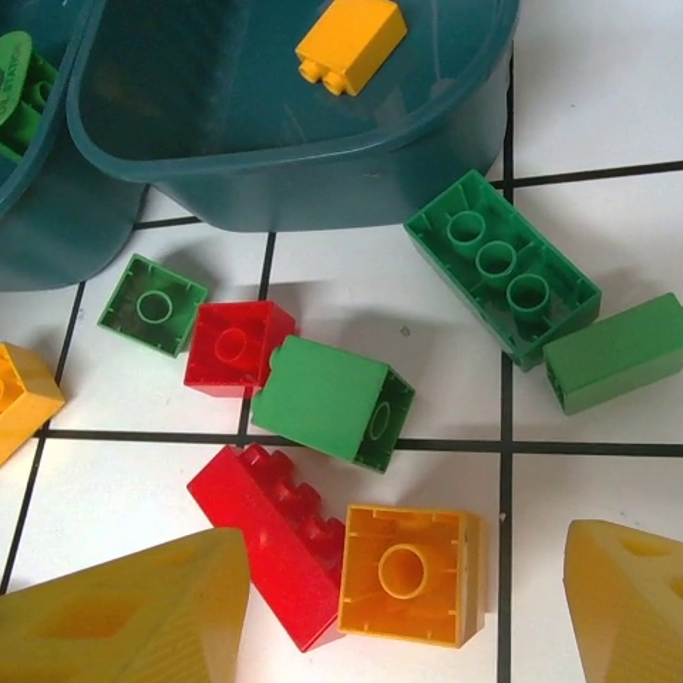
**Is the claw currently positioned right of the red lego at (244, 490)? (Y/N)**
Y

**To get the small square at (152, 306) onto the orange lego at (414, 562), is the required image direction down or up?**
down

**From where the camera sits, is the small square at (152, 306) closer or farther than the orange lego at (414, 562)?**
farther

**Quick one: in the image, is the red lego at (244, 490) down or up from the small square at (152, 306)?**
down

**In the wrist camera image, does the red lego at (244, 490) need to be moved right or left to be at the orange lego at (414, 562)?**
right

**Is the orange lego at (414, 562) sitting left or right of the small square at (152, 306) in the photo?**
right

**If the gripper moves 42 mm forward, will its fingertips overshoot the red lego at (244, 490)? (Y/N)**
N

